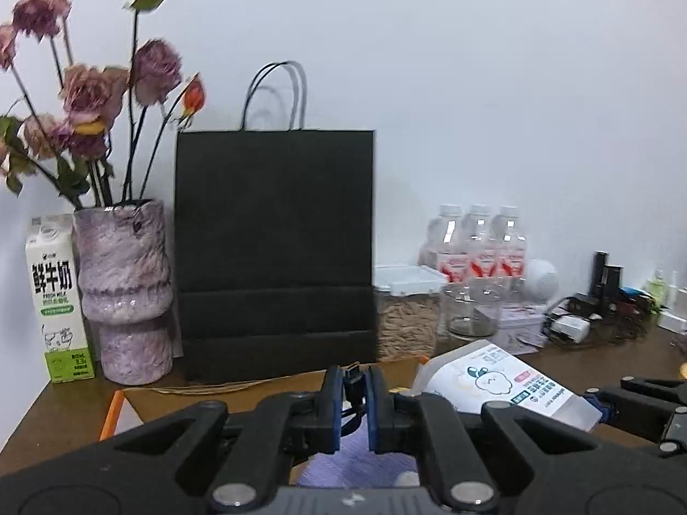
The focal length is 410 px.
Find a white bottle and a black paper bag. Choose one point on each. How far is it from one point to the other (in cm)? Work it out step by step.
White bottle: pixel (505, 224), depth: about 67.7 cm
Black paper bag: pixel (272, 212), depth: about 49.1 cm
Offset across the image: about 36.6 cm
Depth offset = 67.7 - 49.1 = 18.6 cm
Straight-line distance = sqrt(offset across the image^2 + depth offset^2) = sqrt(36.6^2 + 18.6^2) = 41.1 cm
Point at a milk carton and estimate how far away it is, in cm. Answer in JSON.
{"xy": [48, 252], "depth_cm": 42.5}
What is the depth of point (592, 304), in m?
0.744
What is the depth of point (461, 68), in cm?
61.3
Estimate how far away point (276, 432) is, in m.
0.081
